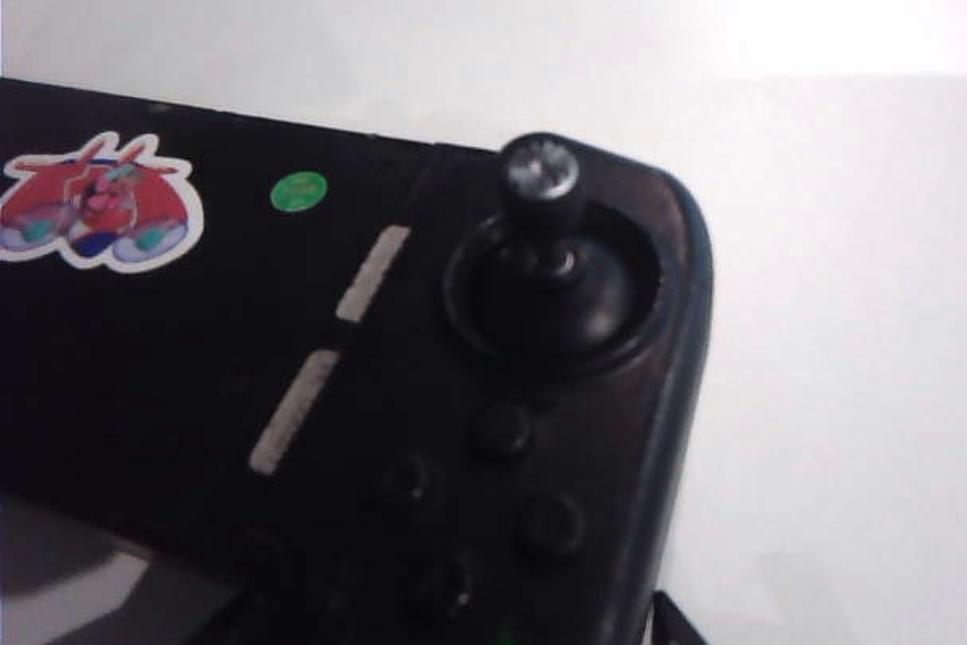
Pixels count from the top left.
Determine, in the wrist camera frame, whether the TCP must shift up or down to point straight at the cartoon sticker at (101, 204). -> Go up to aim at the cartoon sticker at (101, 204).
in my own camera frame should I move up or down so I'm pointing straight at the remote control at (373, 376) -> Up, in the image.
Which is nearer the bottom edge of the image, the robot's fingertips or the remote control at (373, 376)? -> The robot's fingertips are closer to the bottom edge than the remote control at (373, 376).
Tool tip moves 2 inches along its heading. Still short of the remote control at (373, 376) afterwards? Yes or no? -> no
